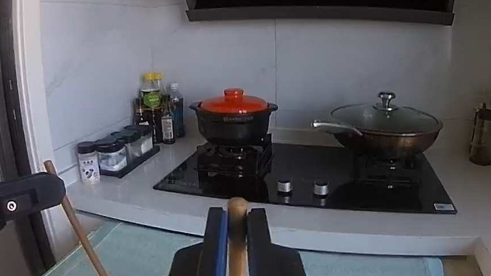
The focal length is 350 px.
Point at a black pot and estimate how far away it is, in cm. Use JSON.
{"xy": [229, 129], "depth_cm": 93.4}
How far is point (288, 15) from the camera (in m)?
1.06
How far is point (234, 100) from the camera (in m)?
0.96
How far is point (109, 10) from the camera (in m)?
1.03
